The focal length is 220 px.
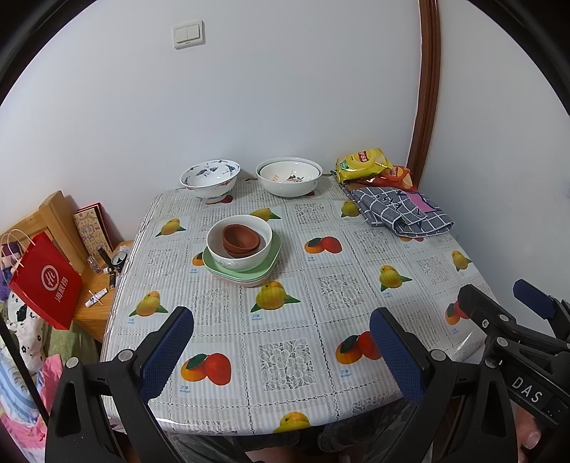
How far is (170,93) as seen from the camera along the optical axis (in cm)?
47.2

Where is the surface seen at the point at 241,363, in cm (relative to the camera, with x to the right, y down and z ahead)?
(-6.1, 17.6, 29.7)

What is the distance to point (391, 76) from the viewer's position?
51.2cm

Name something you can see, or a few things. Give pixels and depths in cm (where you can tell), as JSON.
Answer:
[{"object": "red paper bag", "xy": [46, 281]}, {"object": "blue-patterned bowl", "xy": [210, 180]}, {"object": "folded grey checked cloth", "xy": [403, 210]}, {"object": "white bowl", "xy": [242, 258]}, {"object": "wooden stand", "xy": [97, 307], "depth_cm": 52.1}]

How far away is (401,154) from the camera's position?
2.417 ft

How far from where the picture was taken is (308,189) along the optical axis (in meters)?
0.587

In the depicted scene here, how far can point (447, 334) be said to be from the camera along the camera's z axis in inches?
12.00

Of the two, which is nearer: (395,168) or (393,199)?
(393,199)

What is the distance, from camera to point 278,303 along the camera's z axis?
1.234 ft

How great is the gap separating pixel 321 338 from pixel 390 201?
1.420 feet

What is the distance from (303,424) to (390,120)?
898mm

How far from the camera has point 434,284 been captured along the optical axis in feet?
1.281

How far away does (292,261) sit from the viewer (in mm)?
448

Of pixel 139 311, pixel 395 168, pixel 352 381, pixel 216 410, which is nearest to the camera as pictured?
pixel 216 410

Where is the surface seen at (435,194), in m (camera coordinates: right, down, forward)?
(0.598, -0.207, 0.685)

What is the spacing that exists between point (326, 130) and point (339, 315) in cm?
58.9

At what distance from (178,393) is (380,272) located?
436 millimetres

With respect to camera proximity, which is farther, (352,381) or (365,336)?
(365,336)
